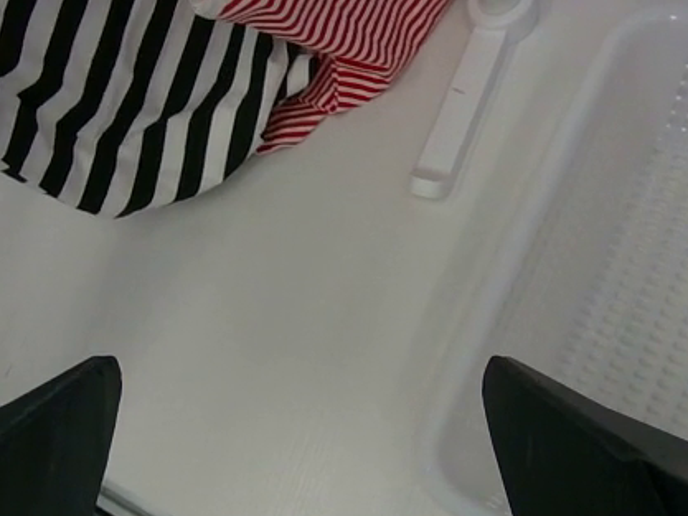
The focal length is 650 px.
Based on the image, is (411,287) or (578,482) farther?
(411,287)

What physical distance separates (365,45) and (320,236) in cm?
16.2

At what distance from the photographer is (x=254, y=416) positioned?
52.6cm

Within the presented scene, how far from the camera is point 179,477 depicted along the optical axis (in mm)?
528

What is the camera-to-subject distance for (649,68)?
0.443 m

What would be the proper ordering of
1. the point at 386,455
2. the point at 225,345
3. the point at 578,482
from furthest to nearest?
the point at 225,345 → the point at 386,455 → the point at 578,482

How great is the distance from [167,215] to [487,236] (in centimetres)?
30.4

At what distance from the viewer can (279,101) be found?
0.600 m

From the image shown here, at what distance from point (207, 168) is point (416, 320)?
0.749 feet

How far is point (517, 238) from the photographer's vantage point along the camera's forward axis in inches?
15.84

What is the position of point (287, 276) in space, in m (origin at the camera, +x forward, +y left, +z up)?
(0.560, 0.049, -0.016)

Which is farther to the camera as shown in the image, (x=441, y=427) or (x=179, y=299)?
(x=179, y=299)

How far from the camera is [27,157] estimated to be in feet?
1.599

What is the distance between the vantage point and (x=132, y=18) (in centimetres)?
48.4

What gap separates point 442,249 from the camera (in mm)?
525

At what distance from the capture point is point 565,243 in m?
0.438

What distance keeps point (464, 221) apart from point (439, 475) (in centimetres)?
22.5

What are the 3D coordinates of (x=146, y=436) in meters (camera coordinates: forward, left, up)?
(0.550, 0.174, -0.156)

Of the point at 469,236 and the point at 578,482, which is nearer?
the point at 578,482

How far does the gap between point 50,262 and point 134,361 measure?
0.160m

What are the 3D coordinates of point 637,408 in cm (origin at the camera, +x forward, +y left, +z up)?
(44.1, -19.8, -10.2)

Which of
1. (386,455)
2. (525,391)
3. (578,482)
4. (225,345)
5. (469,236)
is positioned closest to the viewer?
(578,482)

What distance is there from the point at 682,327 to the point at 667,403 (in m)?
0.053
